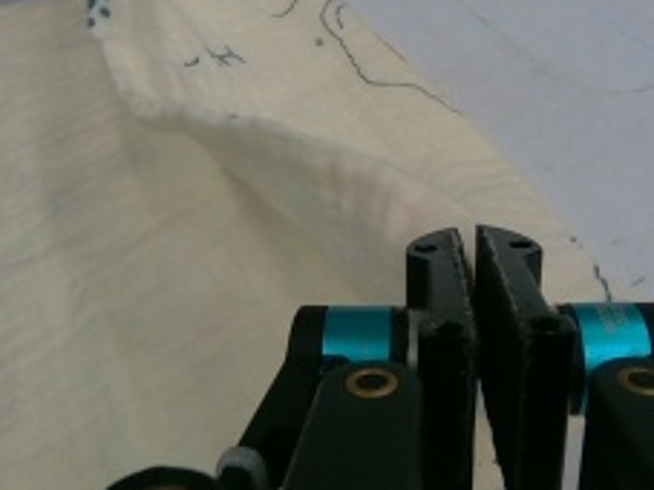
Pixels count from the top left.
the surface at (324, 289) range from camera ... 19cm
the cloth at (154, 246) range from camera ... 22cm
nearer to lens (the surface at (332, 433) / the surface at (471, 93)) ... the surface at (332, 433)
